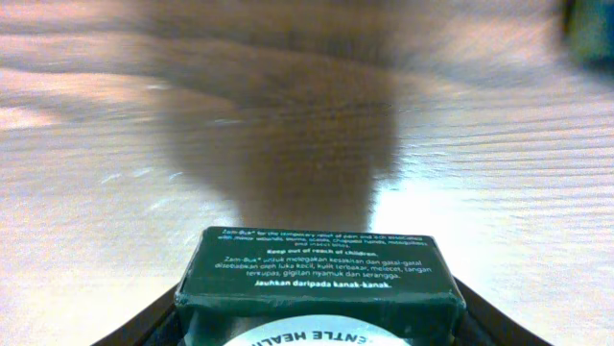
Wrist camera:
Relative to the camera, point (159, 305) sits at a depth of 7 centimetres.
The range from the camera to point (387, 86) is 10 centimetres.
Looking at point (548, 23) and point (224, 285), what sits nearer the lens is point (224, 285).
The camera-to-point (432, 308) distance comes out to 7 centimetres.
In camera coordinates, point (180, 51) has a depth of 9 centimetres.
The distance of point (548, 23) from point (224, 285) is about 12 centimetres.
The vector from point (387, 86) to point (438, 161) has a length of 3 centimetres.
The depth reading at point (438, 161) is 11 centimetres.
